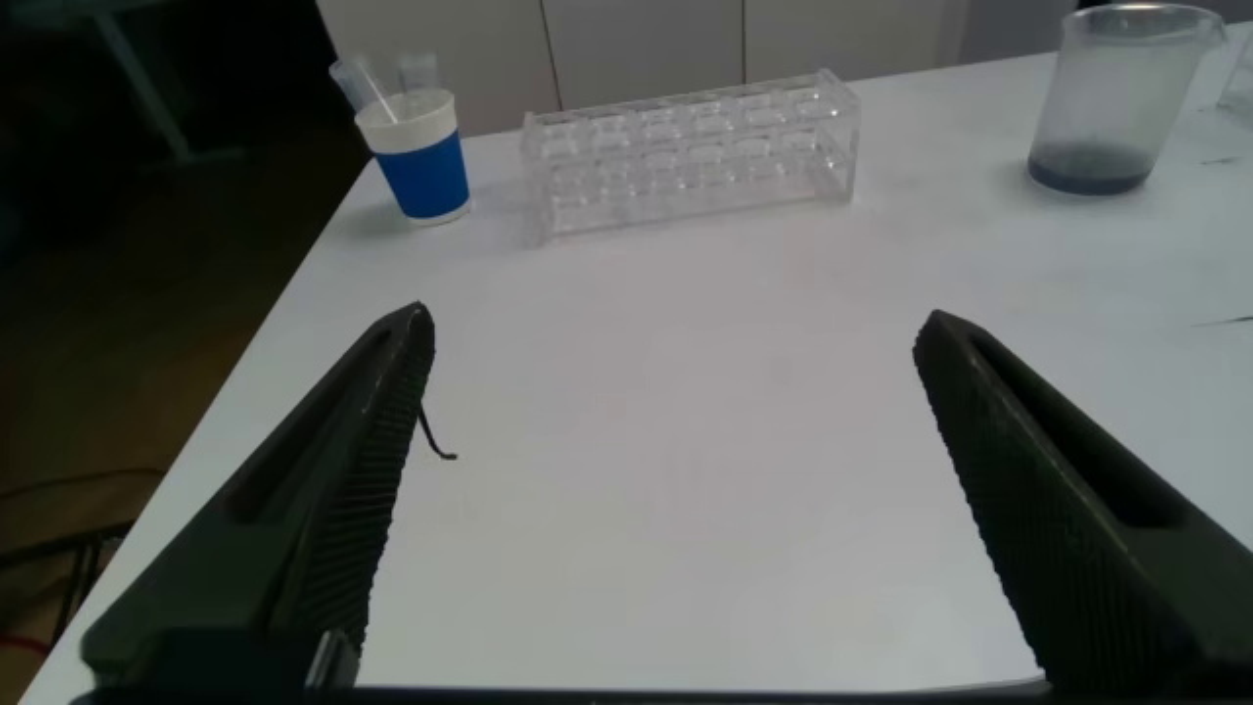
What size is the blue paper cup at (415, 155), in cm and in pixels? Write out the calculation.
Real size ~ 10.0 cm
Edges: (401, 96), (433, 223)
Apparent size = sqrt((433 - 401)**2 + (223 - 96)**2) = 131 px
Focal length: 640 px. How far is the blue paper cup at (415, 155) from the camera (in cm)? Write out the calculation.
Depth = focal length * real size / apparent size = 640 * 10.0 / 131 = 48.9 cm
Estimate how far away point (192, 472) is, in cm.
35.1
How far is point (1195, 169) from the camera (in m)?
0.440
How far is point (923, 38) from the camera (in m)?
1.061
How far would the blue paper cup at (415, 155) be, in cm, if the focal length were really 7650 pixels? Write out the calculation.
Depth = focal length * real size / apparent size = 7650 * 10.0 / 131 = 584.0 cm
